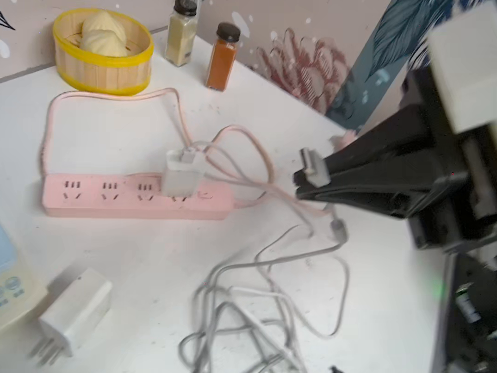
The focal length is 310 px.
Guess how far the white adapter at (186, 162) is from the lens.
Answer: About 34.8 centimeters.
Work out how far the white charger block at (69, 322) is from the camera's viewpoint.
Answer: About 25.6 centimeters.
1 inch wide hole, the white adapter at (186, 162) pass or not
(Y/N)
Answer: N.
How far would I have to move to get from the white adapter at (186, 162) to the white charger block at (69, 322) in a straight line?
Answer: About 18.8 centimeters.
